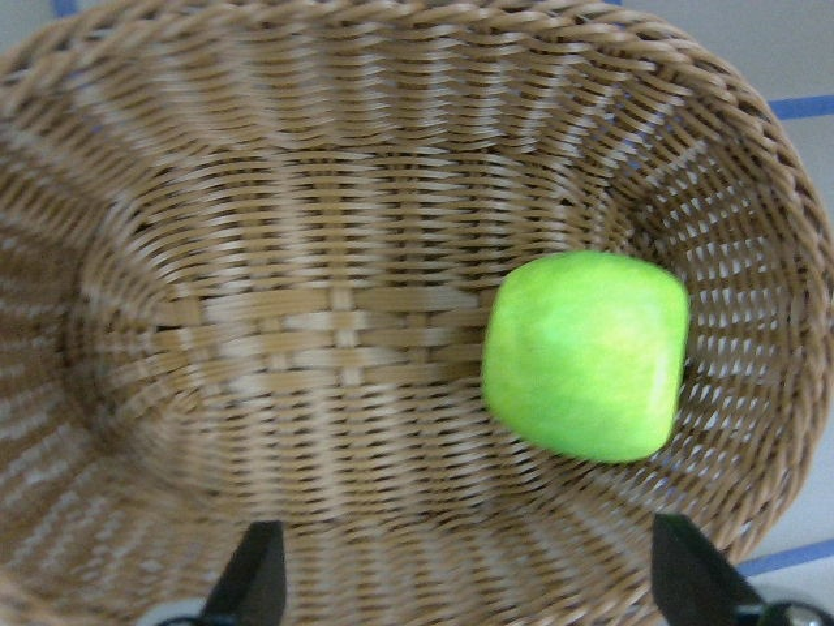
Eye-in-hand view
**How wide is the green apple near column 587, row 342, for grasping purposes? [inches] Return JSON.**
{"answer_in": 2.8}

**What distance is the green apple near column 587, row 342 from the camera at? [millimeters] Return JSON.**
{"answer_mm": 210}

